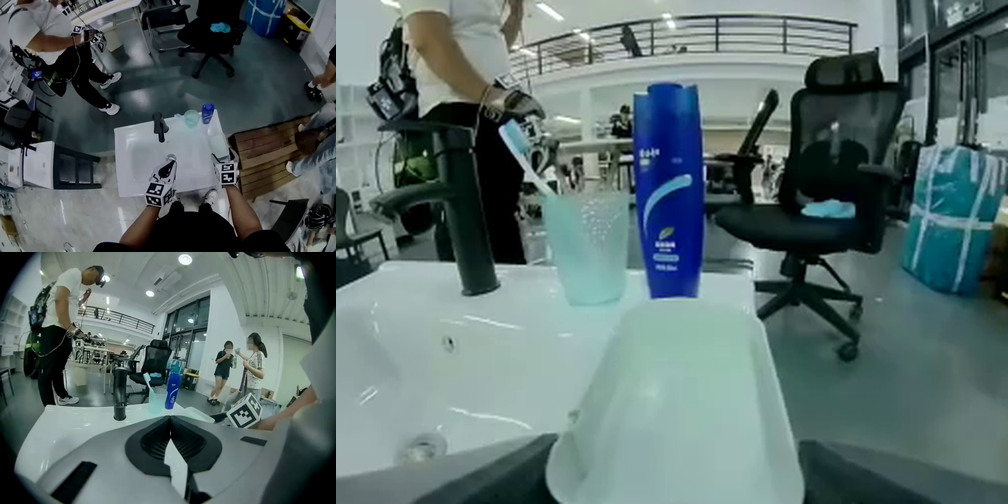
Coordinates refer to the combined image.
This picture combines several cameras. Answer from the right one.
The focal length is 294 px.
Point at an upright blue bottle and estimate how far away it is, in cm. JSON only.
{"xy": [670, 192], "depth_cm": 21.3}
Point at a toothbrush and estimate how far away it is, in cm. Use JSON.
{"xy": [517, 141], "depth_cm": 22.3}
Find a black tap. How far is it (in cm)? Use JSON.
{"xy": [466, 223], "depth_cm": 26.2}
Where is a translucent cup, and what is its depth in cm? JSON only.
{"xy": [585, 249], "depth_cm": 23.4}
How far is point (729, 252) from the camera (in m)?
2.21
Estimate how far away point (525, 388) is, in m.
0.18
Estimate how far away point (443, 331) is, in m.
0.23
